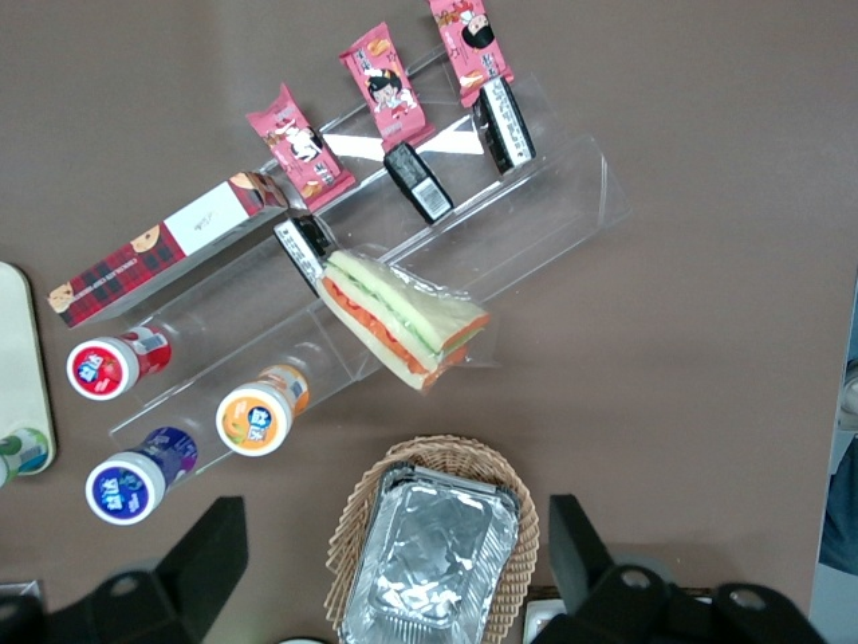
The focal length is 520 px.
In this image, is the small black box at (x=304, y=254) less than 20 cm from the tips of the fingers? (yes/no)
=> no
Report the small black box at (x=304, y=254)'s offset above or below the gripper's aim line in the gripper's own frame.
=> up by 7.4 cm
